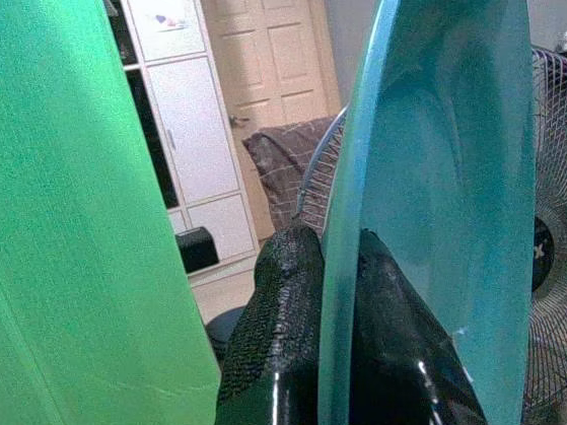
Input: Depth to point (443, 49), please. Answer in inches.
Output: 5.4
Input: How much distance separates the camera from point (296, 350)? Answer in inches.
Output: 2.4
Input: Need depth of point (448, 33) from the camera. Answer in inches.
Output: 5.2
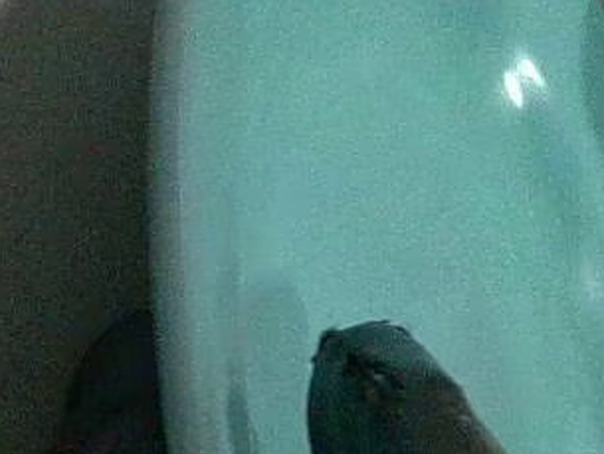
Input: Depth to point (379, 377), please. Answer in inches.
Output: 3.1
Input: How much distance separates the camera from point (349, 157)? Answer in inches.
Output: 5.5
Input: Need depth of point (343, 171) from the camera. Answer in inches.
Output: 5.4
